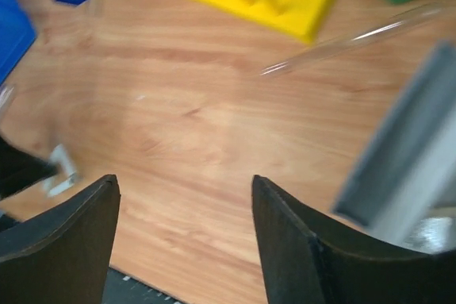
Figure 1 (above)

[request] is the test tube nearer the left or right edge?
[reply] right
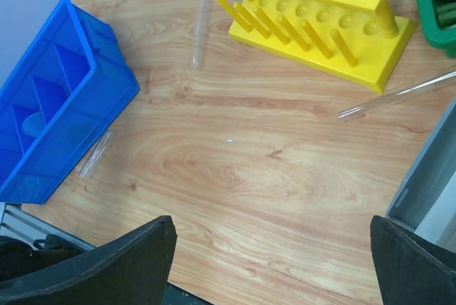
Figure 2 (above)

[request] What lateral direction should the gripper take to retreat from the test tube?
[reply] left
